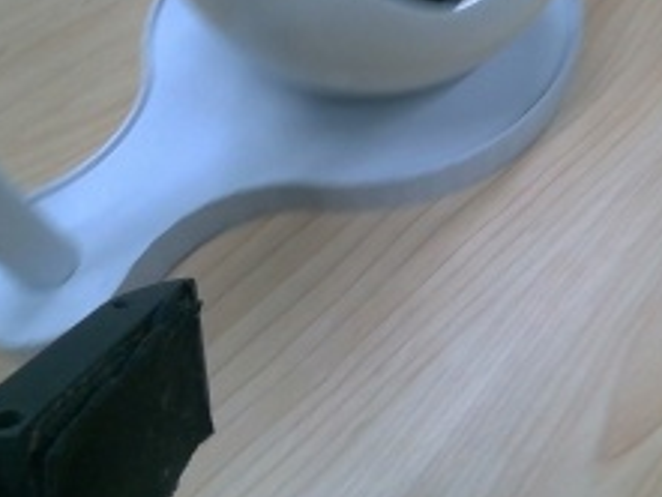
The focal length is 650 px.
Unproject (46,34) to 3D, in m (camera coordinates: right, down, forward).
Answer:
(-0.117, -0.090, 0.294)

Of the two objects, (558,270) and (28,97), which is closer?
(558,270)

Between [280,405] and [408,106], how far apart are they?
11.0 cm

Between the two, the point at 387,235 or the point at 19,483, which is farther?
the point at 387,235

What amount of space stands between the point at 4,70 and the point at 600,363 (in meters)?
0.257

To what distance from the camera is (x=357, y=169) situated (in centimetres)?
21.6

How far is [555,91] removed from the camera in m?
0.223

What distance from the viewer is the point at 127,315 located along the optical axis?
3.33 inches

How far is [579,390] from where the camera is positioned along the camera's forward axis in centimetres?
17.8

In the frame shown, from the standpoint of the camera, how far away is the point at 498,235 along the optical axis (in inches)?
8.24

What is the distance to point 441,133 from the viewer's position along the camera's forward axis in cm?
21.9

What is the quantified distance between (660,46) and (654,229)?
0.086 metres

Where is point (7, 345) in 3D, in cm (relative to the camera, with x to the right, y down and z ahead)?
(-9.4, 2.9, 20.5)

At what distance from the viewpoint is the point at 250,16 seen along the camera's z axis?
0.603 ft

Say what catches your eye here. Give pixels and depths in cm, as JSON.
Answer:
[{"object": "bowl", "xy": [363, 10], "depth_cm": 16.7}]

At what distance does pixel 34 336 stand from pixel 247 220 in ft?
0.238

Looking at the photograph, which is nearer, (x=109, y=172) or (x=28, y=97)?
(x=109, y=172)

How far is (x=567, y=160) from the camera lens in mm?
219
